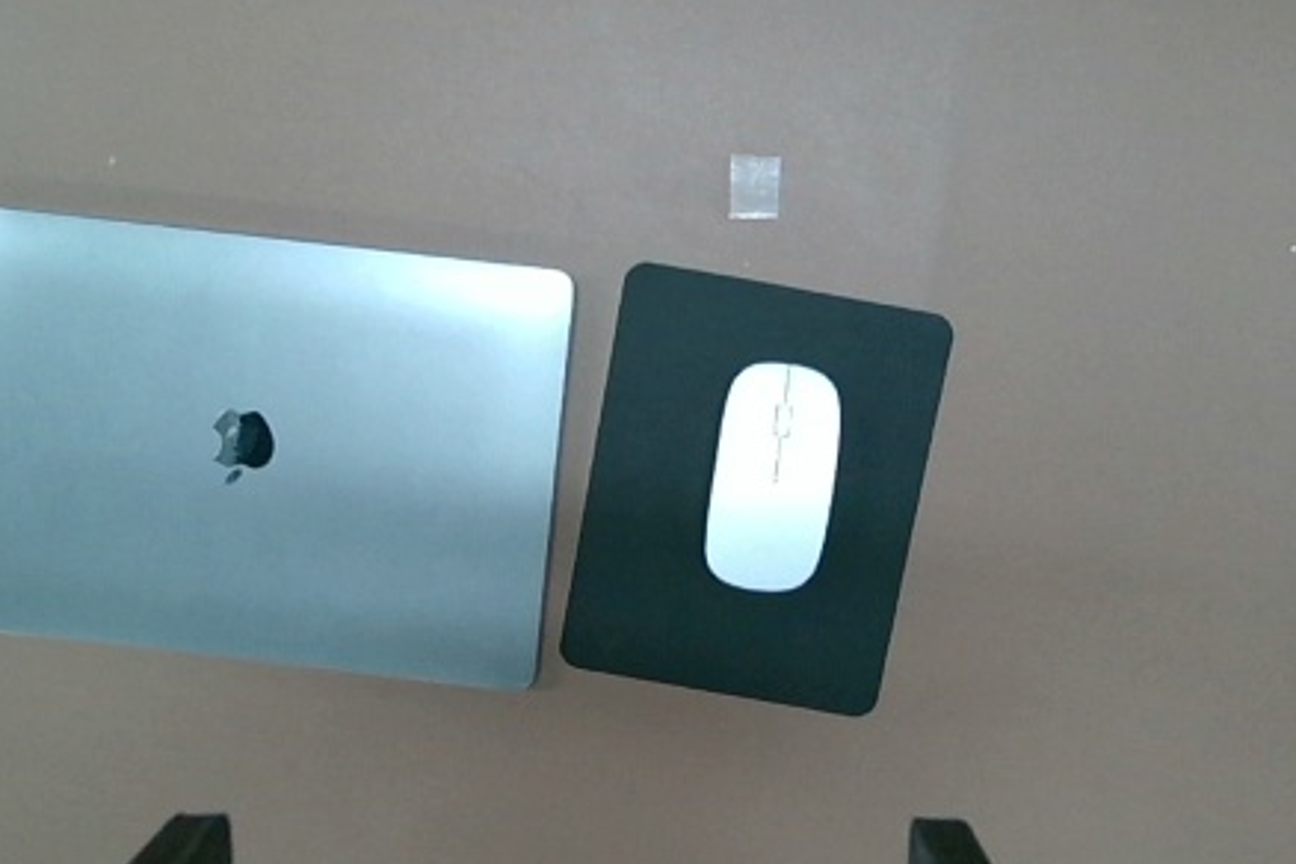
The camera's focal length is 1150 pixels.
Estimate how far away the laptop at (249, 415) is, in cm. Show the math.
True size ≈ 20.8 cm
Endpoints: (223, 655), (269, 240)
Size in pixels = √((269 − 223)² + (655 − 240)²) = 418 px
Distance from the camera = focal length × true size / size in pixels = 1150 × 20.8 / 418 = 57.2 cm
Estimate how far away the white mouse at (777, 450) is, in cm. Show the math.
True size ≈ 11.2 cm
Endpoints: (758, 588), (790, 366)
Size in pixels = √((790 − 758)² + (588 − 366)²) = 224 px
Distance from the camera = focal length × true size / size in pixels = 1150 × 11.2 / 224 = 57.5 cm
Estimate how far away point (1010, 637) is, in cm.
57.6
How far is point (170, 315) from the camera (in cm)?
55.3
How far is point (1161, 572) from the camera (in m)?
0.571
